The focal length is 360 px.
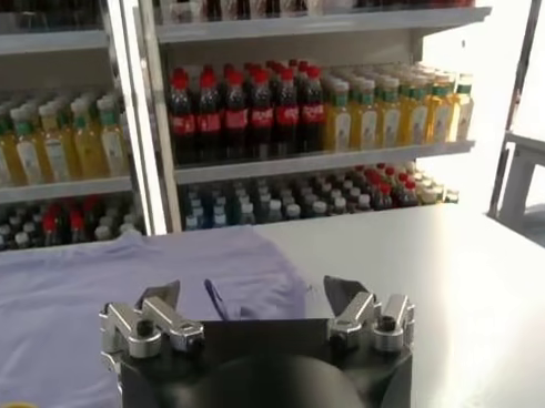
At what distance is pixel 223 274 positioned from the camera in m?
0.383

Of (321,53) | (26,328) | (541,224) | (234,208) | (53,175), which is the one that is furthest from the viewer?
(541,224)

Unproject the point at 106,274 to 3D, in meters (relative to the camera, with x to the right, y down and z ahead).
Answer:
(-0.184, 0.078, 0.386)

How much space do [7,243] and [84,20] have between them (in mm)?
638

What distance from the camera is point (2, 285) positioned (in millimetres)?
369

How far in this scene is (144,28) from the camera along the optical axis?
0.830 meters

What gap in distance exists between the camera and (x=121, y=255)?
422mm

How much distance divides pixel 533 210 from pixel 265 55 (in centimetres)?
184.9

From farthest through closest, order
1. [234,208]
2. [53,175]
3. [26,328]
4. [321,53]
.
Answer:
[321,53], [234,208], [53,175], [26,328]

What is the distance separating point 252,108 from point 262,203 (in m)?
0.283

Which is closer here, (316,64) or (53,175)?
(53,175)

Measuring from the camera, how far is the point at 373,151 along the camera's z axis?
104.7cm

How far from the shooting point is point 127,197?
117.3cm

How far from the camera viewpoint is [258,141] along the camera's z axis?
39.74 inches

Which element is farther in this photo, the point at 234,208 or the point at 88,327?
the point at 234,208

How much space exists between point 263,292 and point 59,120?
2.710ft

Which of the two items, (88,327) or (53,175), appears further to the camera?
(53,175)

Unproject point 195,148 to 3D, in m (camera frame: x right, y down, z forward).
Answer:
(-0.213, -0.154, 0.989)

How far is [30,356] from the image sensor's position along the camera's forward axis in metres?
0.276

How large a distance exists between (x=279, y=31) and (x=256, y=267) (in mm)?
724

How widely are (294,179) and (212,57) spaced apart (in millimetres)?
500

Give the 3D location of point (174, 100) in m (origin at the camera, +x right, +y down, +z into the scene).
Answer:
(-0.253, -0.268, 0.921)

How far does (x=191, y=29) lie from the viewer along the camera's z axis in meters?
0.866
